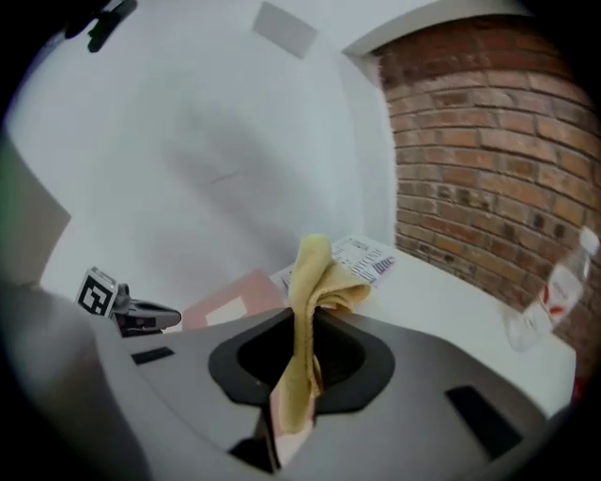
Find the depth of the surface at x=227, y=311. [m] Tell me briefly. The surface at x=227, y=311 appears at a camera distance of 0.255 m.
what is distance of the surface at x=305, y=257 to the camera
[m] Tell me briefly. The distance between the lens and the surface at x=305, y=257 is 0.118 m.
What's the depth of the surface at x=423, y=245 in this frame in m? Tell me briefly. The surface at x=423, y=245 sits 0.474 m from the camera.
Give me the range from the camera to the surface at x=389, y=301. [m] Tell me briefly. The depth of the surface at x=389, y=301 is 0.250 m.
Does the surface at x=381, y=258 fall at a range of less than 0.4 m from the camera? yes
